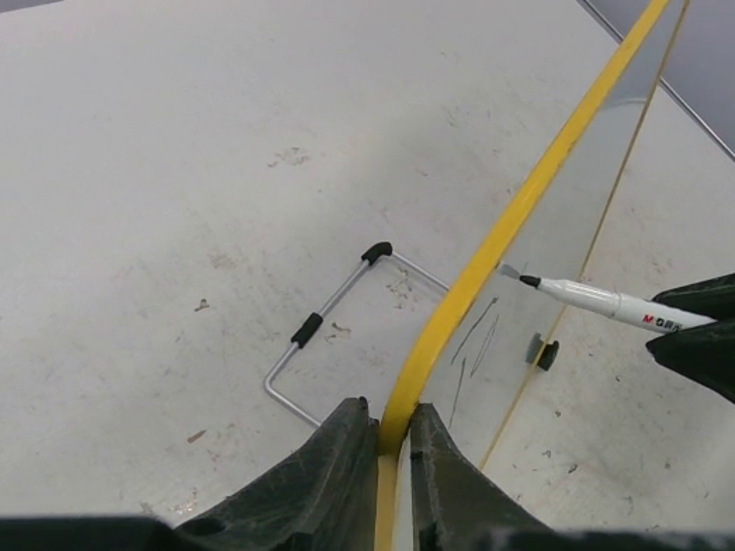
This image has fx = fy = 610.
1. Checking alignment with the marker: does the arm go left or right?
Right.
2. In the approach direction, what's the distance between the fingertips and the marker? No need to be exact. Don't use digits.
Six centimetres.
